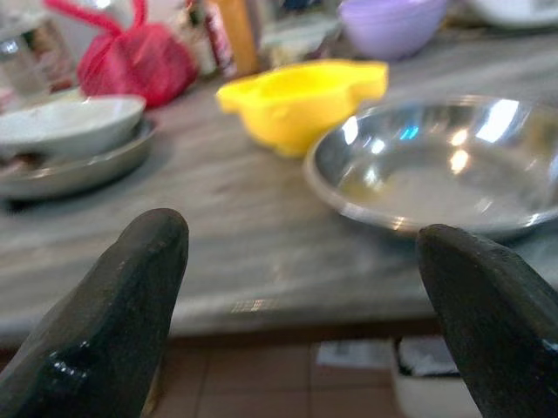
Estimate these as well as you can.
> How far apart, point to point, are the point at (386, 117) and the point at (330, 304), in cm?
About 16.1 centimetres
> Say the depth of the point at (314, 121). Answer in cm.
About 26.3 centimetres
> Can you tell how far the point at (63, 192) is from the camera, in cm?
About 30.6 centimetres
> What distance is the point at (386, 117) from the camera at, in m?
About 0.269 metres
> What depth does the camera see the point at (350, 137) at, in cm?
About 26.1 centimetres
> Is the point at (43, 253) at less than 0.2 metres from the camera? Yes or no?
No
